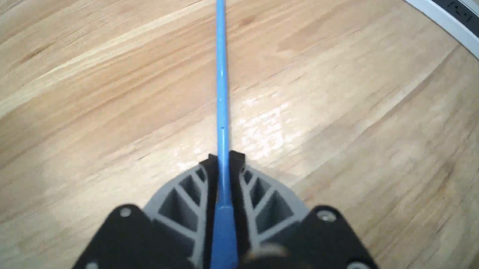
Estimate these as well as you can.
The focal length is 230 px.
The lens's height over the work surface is 11.8 cm.
